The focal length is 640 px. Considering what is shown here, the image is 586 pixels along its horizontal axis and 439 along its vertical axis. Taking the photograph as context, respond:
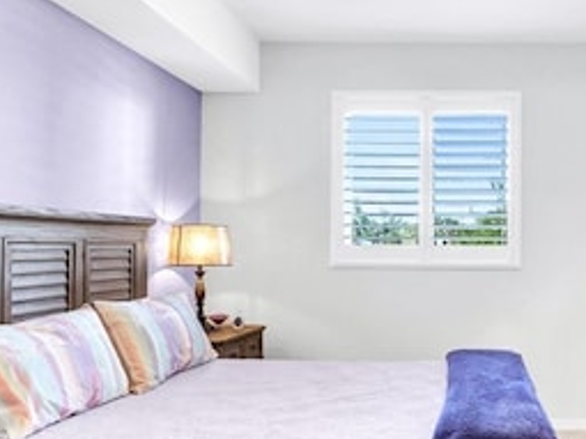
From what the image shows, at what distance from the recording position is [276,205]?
15.4 ft

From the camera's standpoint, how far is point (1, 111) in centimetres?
301

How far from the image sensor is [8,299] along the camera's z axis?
2.91 meters

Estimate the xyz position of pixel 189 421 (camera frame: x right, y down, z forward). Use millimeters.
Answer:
(-318, 676, 2248)

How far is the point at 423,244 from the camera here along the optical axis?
4.39 m

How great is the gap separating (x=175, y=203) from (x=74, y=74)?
3.85 ft

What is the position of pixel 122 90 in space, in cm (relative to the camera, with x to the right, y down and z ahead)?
(-85, -68, 390)

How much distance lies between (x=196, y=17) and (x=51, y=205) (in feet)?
4.09

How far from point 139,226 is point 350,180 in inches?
56.4

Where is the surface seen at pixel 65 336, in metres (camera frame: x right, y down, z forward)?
(-0.77, 0.43, 2.59)

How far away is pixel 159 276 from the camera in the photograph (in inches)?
166

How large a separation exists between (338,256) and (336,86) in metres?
1.18

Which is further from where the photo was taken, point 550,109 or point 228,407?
point 550,109

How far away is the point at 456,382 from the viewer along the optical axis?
8.06 ft

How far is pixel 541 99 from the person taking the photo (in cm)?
421

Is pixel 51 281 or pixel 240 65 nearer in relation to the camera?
pixel 51 281

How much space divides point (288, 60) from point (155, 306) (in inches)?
86.2

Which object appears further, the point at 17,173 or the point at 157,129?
the point at 157,129

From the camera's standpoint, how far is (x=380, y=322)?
4449 mm

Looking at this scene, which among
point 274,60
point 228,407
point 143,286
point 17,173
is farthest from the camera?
point 274,60

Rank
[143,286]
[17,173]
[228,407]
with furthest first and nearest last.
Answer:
[143,286], [17,173], [228,407]

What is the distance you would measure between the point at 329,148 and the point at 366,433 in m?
2.86

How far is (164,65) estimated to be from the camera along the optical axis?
4.28 m
